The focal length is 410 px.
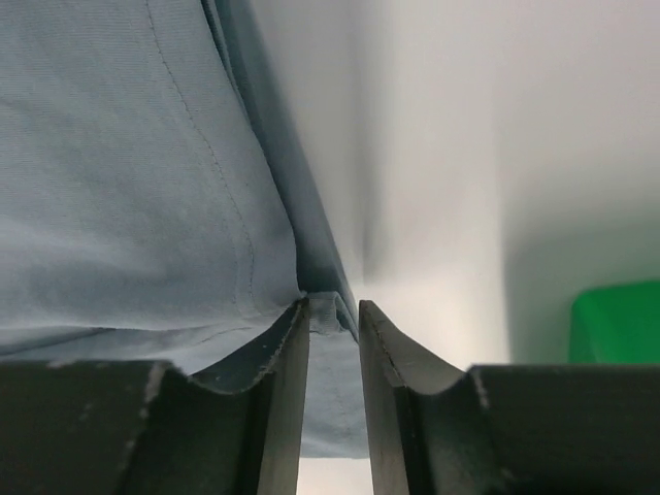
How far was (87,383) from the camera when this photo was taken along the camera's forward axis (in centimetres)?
3.3

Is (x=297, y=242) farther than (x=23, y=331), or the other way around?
(x=23, y=331)

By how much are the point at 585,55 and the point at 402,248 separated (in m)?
0.08

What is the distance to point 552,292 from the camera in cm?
15.2

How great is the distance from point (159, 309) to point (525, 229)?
0.438ft

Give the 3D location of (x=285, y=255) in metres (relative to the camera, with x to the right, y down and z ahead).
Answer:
(-0.017, 0.002, 0.142)

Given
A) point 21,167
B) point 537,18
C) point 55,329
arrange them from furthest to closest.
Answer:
point 55,329 > point 21,167 > point 537,18

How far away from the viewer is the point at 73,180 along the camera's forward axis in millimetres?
128

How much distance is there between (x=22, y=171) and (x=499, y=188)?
152 mm

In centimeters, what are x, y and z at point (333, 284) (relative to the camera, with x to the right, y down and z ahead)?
(0.0, 1.3, 15.8)

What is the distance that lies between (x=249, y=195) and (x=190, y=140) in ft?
0.08

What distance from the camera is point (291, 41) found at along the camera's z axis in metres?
0.10

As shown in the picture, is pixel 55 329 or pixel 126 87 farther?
pixel 55 329

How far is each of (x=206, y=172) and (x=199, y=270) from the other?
3.9 centimetres

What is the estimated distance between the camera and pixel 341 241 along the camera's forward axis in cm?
14.4

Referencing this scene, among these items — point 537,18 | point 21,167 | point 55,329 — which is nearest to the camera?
point 537,18

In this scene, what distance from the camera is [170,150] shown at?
0.400ft

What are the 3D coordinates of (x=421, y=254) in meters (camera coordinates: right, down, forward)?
(0.031, 0.001, 0.146)

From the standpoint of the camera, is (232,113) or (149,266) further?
(149,266)

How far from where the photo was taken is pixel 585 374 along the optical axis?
34 millimetres

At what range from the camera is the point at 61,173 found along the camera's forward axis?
0.417 ft

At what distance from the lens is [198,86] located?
0.11m

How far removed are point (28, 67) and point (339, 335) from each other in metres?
0.14
